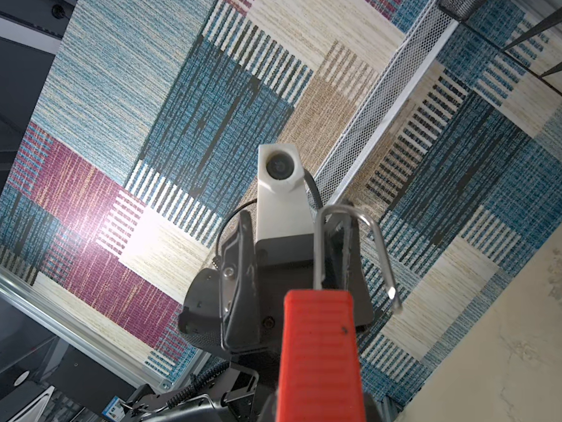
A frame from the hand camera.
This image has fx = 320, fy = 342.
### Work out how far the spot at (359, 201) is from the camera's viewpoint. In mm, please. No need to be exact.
Approximately 627 millimetres

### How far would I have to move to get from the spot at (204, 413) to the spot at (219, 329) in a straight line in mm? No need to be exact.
Approximately 99 millimetres

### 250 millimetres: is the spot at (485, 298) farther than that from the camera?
Yep

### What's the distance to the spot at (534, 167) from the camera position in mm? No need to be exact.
Approximately 554 millimetres

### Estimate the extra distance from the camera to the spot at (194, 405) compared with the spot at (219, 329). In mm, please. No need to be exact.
Approximately 43 millimetres

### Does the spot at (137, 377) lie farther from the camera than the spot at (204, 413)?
Yep

